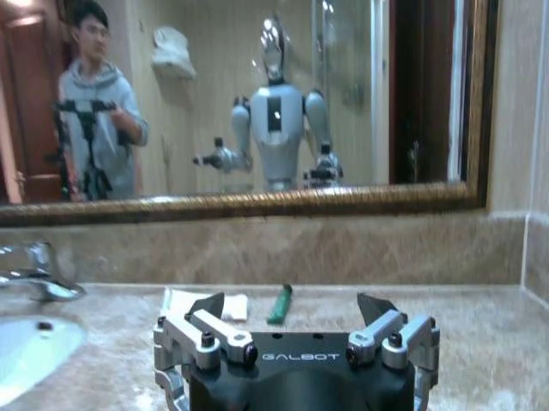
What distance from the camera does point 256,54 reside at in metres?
2.736

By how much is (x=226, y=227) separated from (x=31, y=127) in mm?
2048

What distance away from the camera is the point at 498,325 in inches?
19.62

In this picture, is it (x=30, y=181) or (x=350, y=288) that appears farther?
(x=30, y=181)

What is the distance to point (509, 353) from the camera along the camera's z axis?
0.437 metres

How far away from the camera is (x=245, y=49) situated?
2745 mm

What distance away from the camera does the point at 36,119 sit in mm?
1914

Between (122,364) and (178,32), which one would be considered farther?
(178,32)

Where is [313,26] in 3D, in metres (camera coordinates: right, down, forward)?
(0.303, -1.132, 2.265)

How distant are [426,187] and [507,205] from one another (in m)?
0.178

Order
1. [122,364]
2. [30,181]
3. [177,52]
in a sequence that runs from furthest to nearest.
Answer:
[177,52] → [30,181] → [122,364]

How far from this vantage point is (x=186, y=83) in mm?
2710

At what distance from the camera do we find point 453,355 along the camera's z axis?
44.0 centimetres

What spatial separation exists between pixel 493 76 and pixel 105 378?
0.836 m

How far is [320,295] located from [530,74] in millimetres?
551

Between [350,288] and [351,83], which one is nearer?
[350,288]

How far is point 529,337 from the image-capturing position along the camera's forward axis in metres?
0.466

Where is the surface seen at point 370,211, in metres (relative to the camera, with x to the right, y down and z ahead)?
(0.211, -0.001, 0.629)

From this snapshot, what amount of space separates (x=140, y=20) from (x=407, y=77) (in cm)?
191.1

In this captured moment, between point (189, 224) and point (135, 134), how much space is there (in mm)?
1016

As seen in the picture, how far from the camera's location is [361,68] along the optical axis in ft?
7.512

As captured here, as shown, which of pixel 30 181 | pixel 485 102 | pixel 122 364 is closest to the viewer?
pixel 122 364

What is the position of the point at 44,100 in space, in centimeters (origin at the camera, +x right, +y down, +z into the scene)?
(-157.9, -56.8, 189.5)
